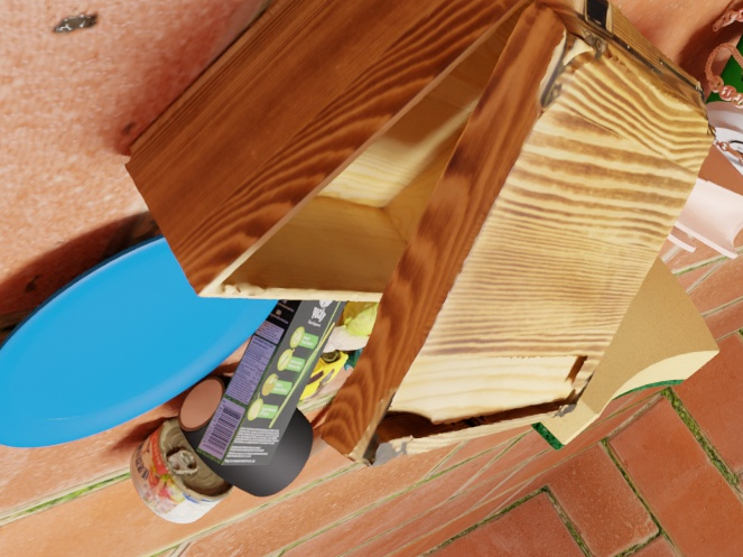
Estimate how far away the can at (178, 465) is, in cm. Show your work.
Endpoints: (144, 441), (204, 515)
Actual span ≈ 8.4 cm
Span in pixels = sqrt((204 - 144)^2 + (515 - 441)^2) = 95 px
Focal length ≈ 1030 px
Depth = focal length * actual span / span in pixels = 1030 * 8.4 / 95 = 91.1 cm
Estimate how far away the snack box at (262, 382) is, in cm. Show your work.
Endpoints: (310, 301), (227, 464)
Actual span ≈ 14.5 cm
Span in pixels = sqrt((310 - 227)^2 + (464 - 301)^2) = 183 px
Depth = focal length * actual span / span in pixels = 1030 * 14.5 / 183 = 81.6 cm
